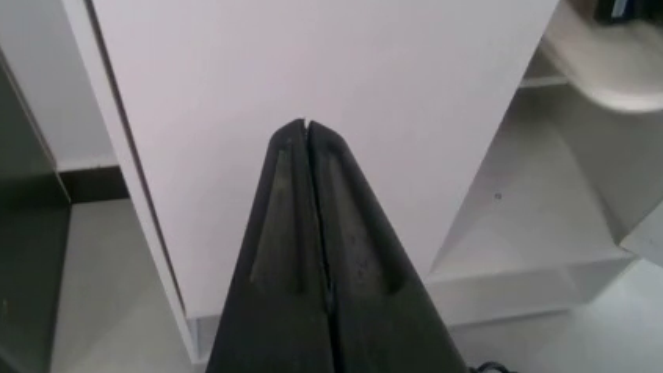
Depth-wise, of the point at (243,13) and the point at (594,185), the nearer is the point at (243,13).
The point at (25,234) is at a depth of 23.3 inches.
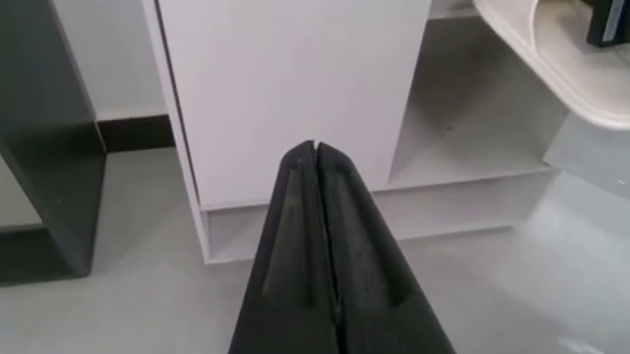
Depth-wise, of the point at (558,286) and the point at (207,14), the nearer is the point at (207,14).
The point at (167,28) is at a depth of 17.9 inches.
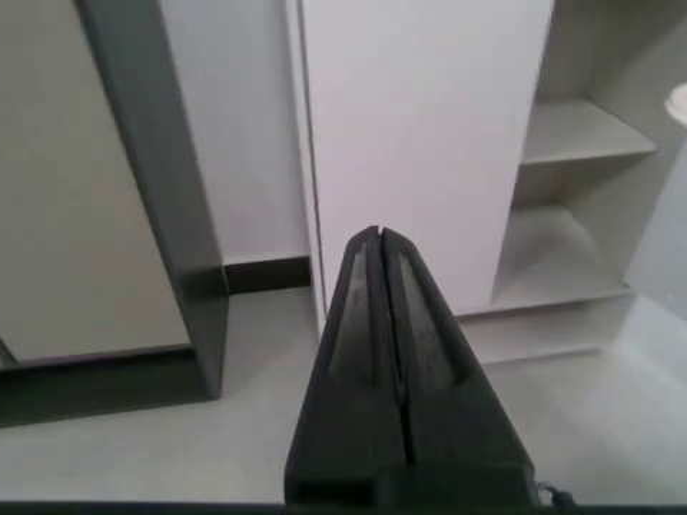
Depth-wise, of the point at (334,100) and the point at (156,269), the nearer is the point at (334,100).
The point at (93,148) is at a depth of 20.0 inches.
